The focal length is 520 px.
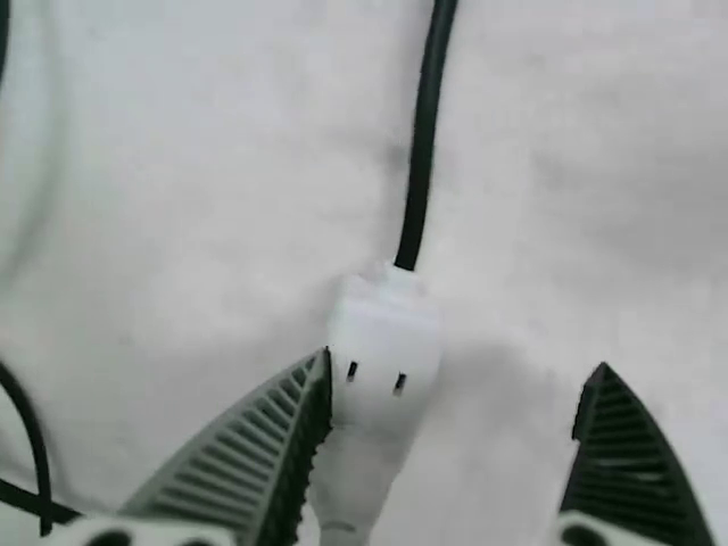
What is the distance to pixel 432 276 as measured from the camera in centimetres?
13.6

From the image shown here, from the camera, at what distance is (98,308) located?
140mm

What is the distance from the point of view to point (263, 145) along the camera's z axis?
0.123m

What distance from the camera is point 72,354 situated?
0.146 m

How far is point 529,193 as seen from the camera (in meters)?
0.125

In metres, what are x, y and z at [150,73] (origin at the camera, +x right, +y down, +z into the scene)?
(-0.046, -0.044, 0.117)

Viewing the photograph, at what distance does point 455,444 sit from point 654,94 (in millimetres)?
108

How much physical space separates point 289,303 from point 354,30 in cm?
6.9

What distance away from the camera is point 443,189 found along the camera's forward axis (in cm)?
12.6

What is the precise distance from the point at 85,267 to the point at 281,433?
2.93 inches

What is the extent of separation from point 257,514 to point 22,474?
0.124m

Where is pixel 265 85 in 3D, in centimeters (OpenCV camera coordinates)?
(-2.0, -4.1, 11.8)

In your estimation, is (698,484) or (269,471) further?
(698,484)

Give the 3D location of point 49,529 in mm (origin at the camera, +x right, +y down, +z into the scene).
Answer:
(-100, 86, 169)

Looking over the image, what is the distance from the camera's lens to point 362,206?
130 millimetres

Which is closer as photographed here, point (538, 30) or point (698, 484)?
point (538, 30)

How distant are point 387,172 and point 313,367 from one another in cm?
5.0

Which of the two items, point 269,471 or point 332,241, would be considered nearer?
point 269,471

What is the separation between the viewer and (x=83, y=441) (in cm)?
15.9

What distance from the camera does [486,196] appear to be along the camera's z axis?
126 millimetres

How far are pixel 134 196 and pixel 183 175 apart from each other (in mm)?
14
